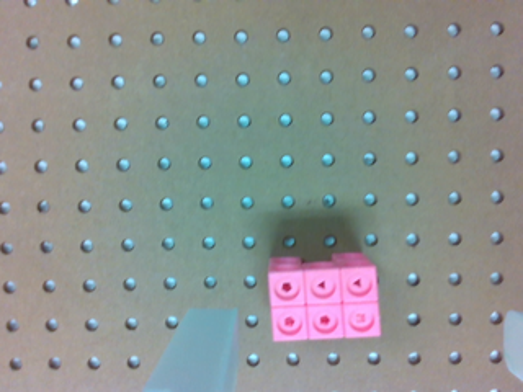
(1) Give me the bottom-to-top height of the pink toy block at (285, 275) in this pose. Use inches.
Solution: 1.6
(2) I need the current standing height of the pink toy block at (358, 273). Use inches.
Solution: 1.6
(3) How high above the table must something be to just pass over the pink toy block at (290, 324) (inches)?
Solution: 1.6
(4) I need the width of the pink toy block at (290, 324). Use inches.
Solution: 0.7
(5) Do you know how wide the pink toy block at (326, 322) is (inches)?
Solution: 0.7
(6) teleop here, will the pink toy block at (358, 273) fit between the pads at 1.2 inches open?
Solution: yes
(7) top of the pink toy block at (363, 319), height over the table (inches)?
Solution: 1.6
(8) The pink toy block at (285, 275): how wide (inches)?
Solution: 0.7
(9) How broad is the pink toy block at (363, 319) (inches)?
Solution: 0.8
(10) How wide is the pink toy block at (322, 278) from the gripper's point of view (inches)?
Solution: 0.7
